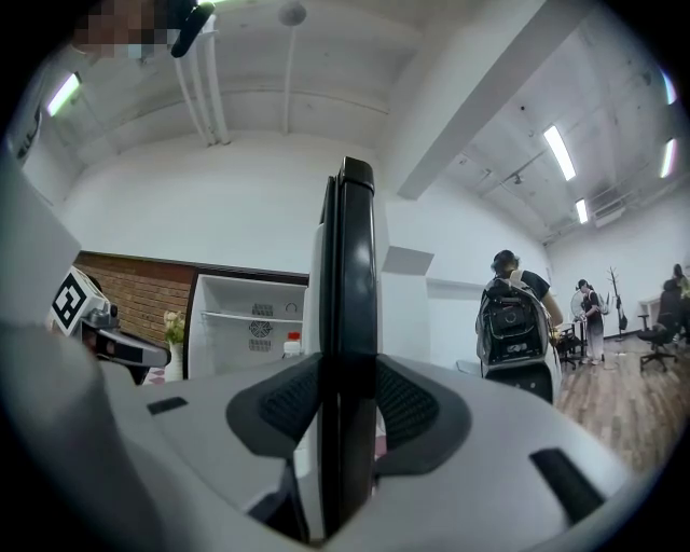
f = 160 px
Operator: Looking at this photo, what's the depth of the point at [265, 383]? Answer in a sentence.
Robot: The distance from the camera to the point at [265, 383] is 61 mm.
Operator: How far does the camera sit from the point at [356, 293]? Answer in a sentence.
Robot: Seen from the camera, the point at [356, 293] lies at a depth of 103 mm.
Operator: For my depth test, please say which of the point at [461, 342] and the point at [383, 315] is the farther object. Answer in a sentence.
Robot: Between the point at [461, 342] and the point at [383, 315], the more distant from the lens is the point at [461, 342].
